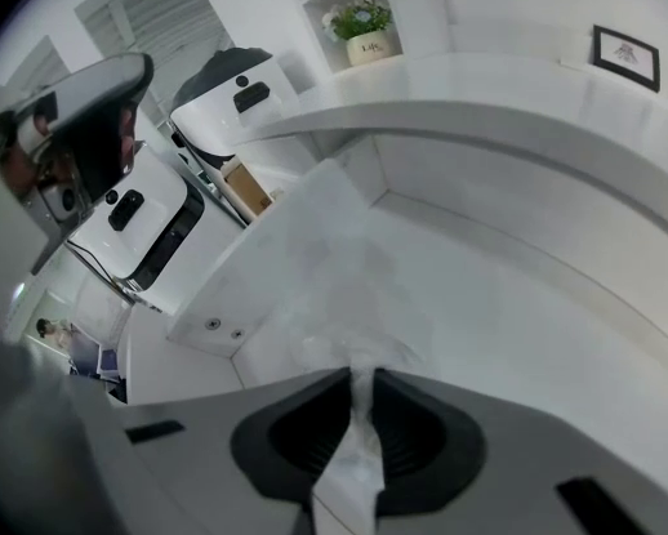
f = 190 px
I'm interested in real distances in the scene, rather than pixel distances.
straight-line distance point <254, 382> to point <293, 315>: 0.086 metres
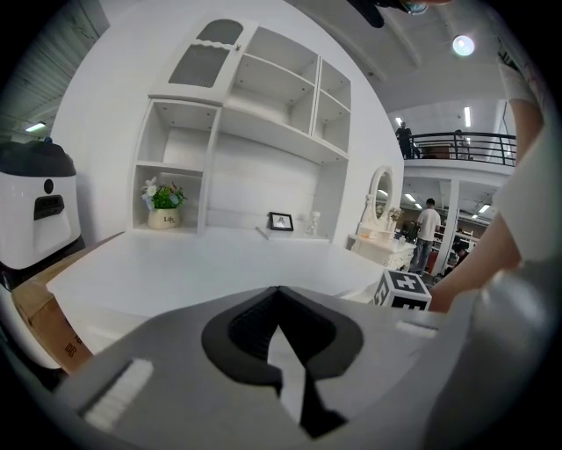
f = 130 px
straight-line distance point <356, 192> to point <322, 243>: 0.753 metres
